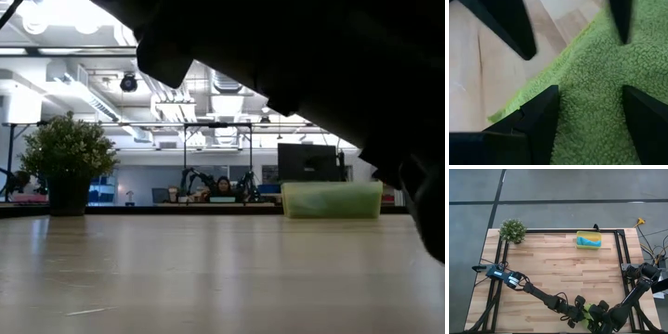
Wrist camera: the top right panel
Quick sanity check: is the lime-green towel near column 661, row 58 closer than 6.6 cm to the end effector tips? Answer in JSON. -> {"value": true}
